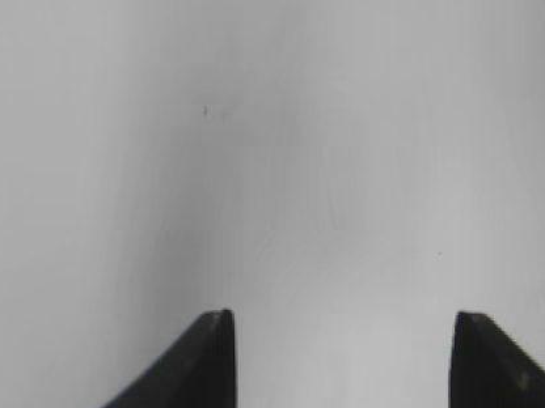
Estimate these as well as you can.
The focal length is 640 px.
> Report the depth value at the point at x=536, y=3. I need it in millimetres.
313mm
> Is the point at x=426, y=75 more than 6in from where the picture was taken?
Yep
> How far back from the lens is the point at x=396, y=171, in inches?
12.6in
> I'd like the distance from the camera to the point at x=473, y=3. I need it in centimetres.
31.7cm
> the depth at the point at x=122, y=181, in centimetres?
33.3cm
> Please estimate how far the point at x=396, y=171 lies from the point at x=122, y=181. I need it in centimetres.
13.8cm
